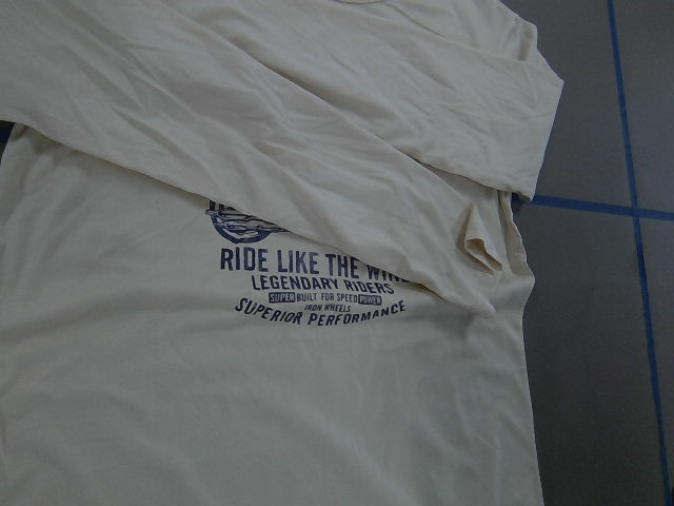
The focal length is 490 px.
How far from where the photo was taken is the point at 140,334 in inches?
12.15

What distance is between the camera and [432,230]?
0.414 m

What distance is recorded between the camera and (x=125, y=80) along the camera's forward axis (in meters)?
0.332

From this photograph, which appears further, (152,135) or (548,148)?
(548,148)

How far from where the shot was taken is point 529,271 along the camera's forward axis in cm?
44.0

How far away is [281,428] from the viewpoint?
335 millimetres

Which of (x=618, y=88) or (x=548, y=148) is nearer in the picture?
(x=548, y=148)

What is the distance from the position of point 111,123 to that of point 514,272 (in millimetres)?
344

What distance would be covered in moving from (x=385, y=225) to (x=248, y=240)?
11.5 centimetres

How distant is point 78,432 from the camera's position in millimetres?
286

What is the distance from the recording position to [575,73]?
531 mm

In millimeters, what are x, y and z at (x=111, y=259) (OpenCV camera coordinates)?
(-143, 2, 309)

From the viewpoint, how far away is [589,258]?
0.494 metres

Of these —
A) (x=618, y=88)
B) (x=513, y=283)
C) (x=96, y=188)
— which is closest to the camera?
(x=96, y=188)

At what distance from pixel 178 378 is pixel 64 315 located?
78 mm

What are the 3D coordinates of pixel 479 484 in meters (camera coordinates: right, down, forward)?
(0.114, 0.184, 0.394)

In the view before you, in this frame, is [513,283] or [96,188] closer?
[96,188]

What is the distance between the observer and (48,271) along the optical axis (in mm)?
294

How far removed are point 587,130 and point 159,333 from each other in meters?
0.473

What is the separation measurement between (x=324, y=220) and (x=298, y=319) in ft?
0.256

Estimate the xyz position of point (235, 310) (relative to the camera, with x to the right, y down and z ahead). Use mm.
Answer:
(-70, 37, 335)

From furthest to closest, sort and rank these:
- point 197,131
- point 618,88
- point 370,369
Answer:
point 618,88 > point 370,369 > point 197,131

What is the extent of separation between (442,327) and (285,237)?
15.1 centimetres
